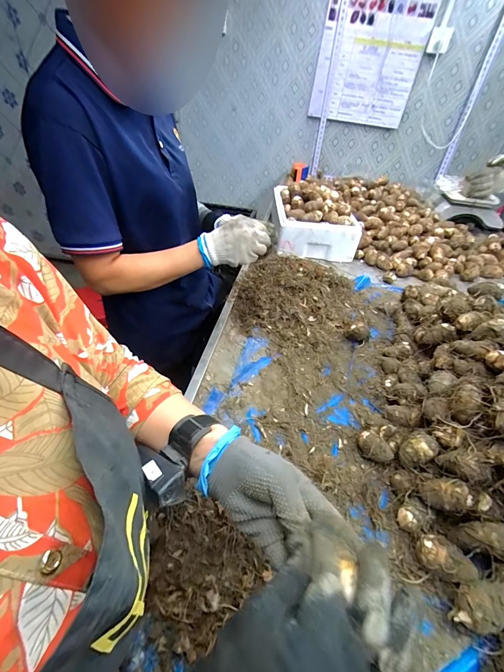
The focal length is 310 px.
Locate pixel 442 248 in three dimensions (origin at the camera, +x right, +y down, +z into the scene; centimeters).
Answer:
(73.1, -33.4, 117.9)

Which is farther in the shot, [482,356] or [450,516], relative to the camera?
[482,356]

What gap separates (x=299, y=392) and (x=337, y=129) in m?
2.212

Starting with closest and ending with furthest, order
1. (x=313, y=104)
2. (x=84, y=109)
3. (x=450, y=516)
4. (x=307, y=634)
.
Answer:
(x=307, y=634) < (x=450, y=516) < (x=84, y=109) < (x=313, y=104)

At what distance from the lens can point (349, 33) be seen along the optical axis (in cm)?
208.6

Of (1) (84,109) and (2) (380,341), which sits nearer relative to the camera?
(1) (84,109)

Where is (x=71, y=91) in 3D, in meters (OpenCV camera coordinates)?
(-0.281, -0.381, 0.478)

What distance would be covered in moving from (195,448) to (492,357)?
498 millimetres

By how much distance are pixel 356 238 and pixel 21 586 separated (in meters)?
1.134

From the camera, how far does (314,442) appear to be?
532 millimetres

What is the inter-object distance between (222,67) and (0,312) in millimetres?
2666

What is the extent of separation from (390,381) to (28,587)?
24.31 inches

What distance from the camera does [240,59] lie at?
209.2 centimetres

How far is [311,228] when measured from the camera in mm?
1058

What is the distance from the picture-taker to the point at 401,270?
1087mm

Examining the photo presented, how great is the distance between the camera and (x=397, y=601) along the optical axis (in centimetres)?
20.8

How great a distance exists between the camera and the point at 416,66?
205.2cm

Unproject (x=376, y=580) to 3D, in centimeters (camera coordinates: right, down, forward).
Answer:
(8.6, 16.8, 20.9)

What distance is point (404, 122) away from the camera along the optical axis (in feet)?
6.891

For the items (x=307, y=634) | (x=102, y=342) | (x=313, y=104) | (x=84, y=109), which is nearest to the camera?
(x=307, y=634)

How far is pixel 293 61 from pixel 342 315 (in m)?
2.120

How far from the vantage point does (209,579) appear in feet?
1.144

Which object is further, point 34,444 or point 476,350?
point 476,350
